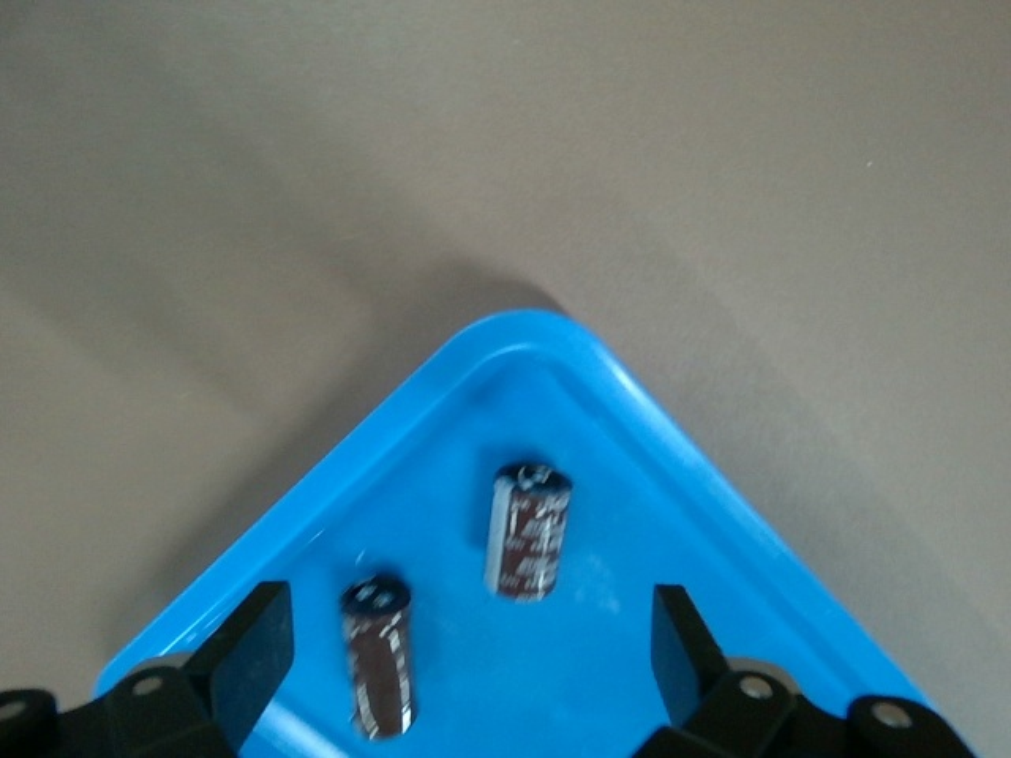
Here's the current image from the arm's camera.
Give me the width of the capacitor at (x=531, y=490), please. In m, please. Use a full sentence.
The span of the capacitor at (x=531, y=490) from edge to edge is 0.028 meters.
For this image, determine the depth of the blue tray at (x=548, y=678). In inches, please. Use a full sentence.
The blue tray at (x=548, y=678) sits 11.2 inches from the camera.
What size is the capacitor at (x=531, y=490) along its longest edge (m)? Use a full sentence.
A ruler laid along the capacitor at (x=531, y=490) would read about 0.054 meters.
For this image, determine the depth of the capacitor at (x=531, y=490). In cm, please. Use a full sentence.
The capacitor at (x=531, y=490) lies at roughly 22.7 centimeters from the camera.
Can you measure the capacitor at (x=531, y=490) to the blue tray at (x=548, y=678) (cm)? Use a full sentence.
A straight line from the capacitor at (x=531, y=490) to the blue tray at (x=548, y=678) would be 11.3 centimeters long.
